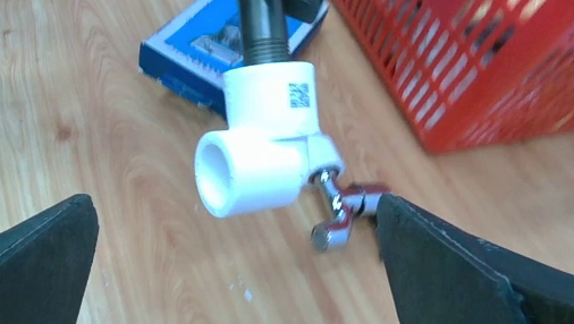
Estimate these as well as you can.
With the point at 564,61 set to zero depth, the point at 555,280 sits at -11.6 inches.
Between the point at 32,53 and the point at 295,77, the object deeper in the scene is the point at 32,53.
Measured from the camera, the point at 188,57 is 16.9 inches away.
